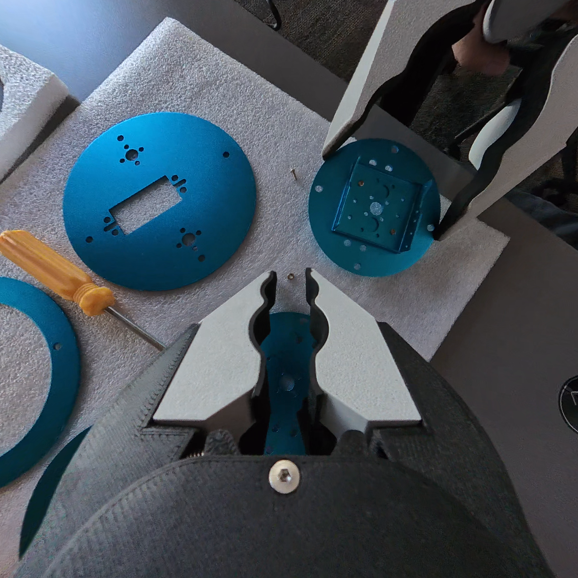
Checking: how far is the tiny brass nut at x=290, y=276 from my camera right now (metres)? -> About 0.158 metres.
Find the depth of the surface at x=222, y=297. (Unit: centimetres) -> About 15.7 centimetres.
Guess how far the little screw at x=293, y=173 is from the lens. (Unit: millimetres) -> About 168 millimetres.
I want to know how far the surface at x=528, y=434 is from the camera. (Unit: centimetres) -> About 14.3 centimetres.
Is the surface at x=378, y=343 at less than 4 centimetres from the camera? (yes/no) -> No.
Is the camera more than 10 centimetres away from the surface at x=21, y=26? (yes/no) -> Yes.
